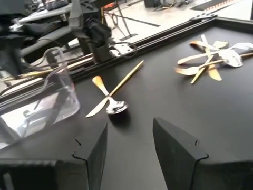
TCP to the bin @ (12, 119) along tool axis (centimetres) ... 21.1
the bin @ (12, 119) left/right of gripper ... left
